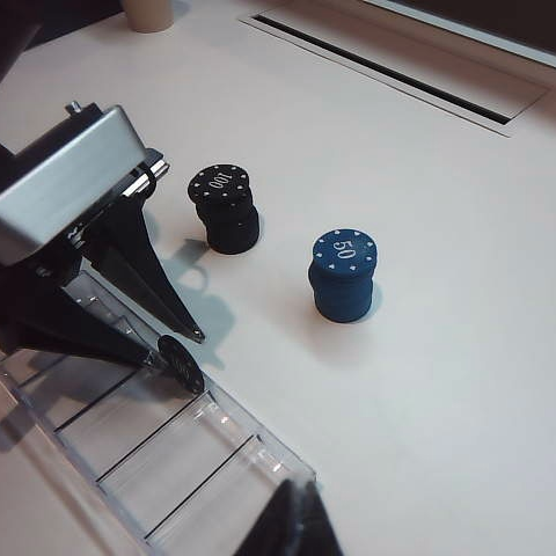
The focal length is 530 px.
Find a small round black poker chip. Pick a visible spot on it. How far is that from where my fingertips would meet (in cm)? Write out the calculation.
Where the fingertips would meet: at (298, 481), depth ≈ 9.6 cm
Small round black poker chip: at (176, 356), depth ≈ 29.1 cm
Ahead = object depth - fingertip depth = 29.1 - 9.6 = 19.5 cm
Right of the fingertips ≈ -8.5 cm
Down from the fingertips ≈ 0.7 cm
Straight-line distance = sqrt(ahead^2 + right^2 + down^2) = sqrt(19.5^2 + (-8.5)^2 + 0.7^2) = 21.3 cm
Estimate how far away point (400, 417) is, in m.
0.300
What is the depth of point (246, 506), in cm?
26.6
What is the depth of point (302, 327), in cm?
34.4
